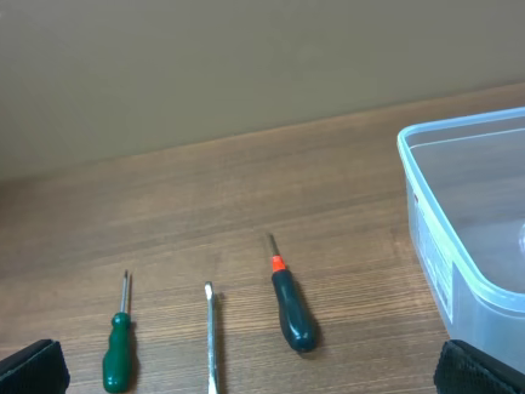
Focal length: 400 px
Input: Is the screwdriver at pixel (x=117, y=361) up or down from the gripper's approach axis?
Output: Down.
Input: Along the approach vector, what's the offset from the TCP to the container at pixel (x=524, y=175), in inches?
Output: Approx. 8.9 inches.
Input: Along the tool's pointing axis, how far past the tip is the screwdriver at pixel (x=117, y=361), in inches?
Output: Approx. 5.6 inches.
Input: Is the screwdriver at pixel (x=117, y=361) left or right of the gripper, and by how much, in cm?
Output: Left 10.0 centimetres.
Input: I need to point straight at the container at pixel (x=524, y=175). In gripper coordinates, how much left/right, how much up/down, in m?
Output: Right 0.217 metres / down 0.034 metres.
